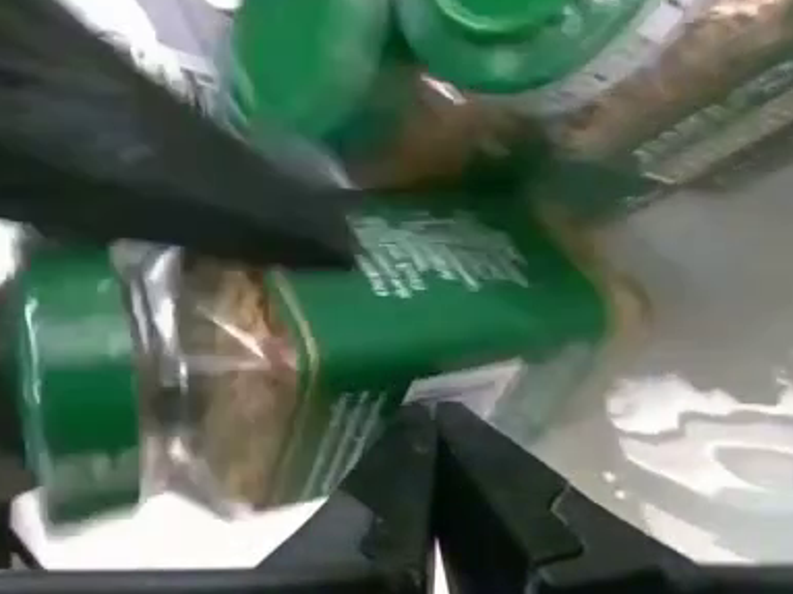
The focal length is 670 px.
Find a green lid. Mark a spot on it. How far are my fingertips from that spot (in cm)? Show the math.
Where the fingertips would meet: at (439, 430), depth ≈ 10.9 cm
Green lid: at (75, 361), depth ≈ 8.9 cm
Ahead = object depth - fingertip depth = 8.9 - 10.9 = -2.0 cm
Right of the fingertips ≈ -5.0 cm
Down from the fingertips ≈ -1.2 cm
Total distance = √(ahead² + right² + down²) = √((-2.0)² + (-5.0)² + (-1.2)²) = 5.5 cm
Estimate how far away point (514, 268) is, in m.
0.120
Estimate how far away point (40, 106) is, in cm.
9.4
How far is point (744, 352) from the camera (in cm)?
16.6
